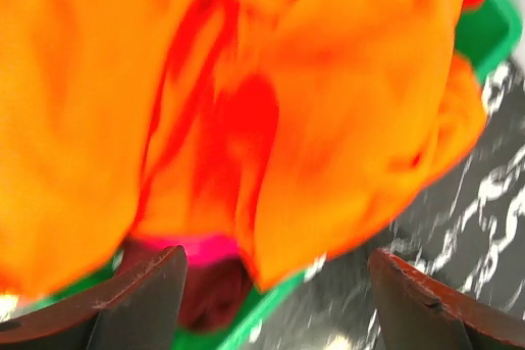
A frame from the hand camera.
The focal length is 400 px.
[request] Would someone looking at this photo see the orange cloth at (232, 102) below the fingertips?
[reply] no
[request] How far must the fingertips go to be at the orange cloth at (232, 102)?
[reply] 88 mm
